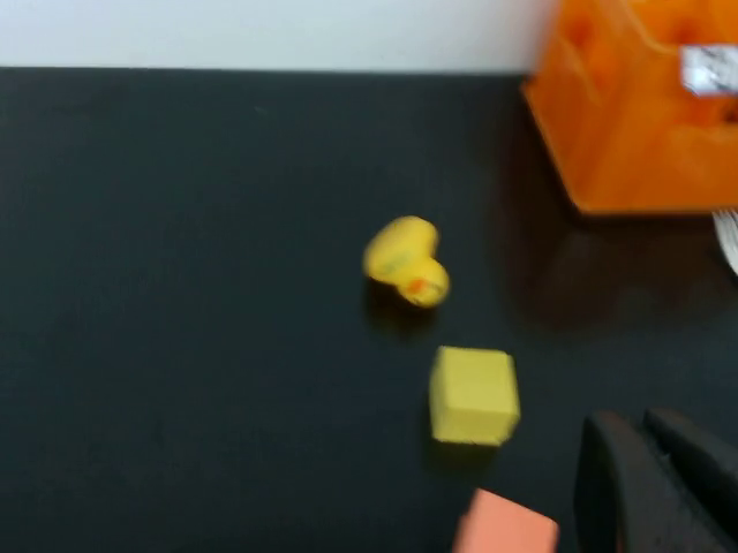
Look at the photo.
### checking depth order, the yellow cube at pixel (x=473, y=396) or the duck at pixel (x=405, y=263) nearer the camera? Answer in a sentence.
Between the yellow cube at pixel (x=473, y=396) and the duck at pixel (x=405, y=263), the one more in the foreground is the yellow cube.

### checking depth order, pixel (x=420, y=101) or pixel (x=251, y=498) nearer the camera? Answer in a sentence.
Between pixel (x=420, y=101) and pixel (x=251, y=498), the one more in the foreground is pixel (x=251, y=498).

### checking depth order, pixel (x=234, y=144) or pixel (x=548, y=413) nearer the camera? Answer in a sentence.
Between pixel (x=234, y=144) and pixel (x=548, y=413), the one more in the foreground is pixel (x=548, y=413).

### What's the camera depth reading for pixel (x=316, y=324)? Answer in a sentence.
The z-distance from the camera to pixel (x=316, y=324) is 16.7 inches.

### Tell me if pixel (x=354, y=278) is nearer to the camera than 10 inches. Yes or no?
No

